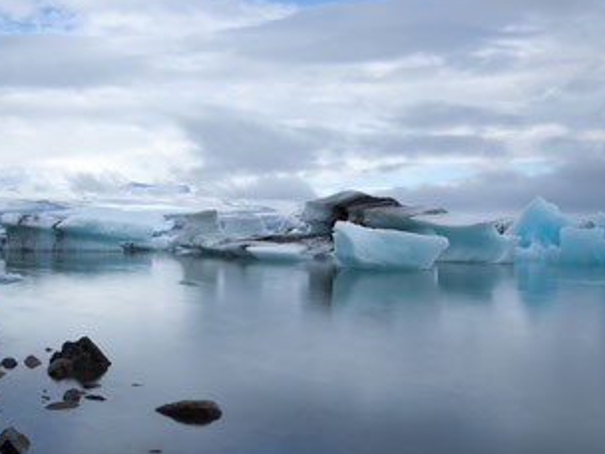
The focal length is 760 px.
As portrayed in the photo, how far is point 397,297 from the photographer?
14583 millimetres

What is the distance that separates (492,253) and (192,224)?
467 inches

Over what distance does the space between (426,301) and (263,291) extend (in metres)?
3.30

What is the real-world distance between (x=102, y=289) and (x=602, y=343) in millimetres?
9230

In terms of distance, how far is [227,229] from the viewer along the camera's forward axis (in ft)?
101

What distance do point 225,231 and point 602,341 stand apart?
71.7 ft

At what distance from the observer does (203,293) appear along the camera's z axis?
14.6 m

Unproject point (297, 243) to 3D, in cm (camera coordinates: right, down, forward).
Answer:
(-20, 60, 2621)

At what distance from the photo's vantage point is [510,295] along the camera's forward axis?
15744 millimetres

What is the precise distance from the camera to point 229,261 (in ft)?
88.1

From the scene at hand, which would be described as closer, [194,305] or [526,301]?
[194,305]

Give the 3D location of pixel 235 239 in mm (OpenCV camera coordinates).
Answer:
(-2495, 488, 28049)

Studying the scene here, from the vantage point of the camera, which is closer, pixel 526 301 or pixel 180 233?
pixel 526 301

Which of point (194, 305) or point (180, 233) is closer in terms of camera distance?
point (194, 305)

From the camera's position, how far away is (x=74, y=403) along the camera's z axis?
5.12 m

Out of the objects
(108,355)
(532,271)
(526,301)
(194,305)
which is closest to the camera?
(108,355)

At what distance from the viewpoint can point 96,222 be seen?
88.0 feet

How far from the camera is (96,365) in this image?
21.1 ft

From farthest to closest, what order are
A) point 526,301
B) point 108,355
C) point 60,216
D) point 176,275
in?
point 60,216 → point 176,275 → point 526,301 → point 108,355

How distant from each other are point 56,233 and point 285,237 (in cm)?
872

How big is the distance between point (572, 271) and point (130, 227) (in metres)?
15.0

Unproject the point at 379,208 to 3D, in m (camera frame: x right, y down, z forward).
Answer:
(2.38, -0.57, 24.53)

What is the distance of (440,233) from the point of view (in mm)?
23524
